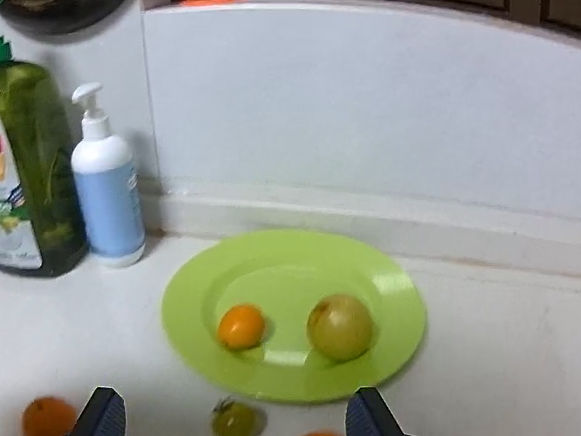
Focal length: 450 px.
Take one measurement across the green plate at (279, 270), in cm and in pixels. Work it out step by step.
Real size ≈ 21.7 cm
Edges: (161, 310), (426, 322)
Size in pixels = √((426 − 161)² + (322 − 310)²) = 265 px
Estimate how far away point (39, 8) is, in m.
0.361
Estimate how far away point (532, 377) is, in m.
0.303
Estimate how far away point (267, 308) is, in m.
0.387
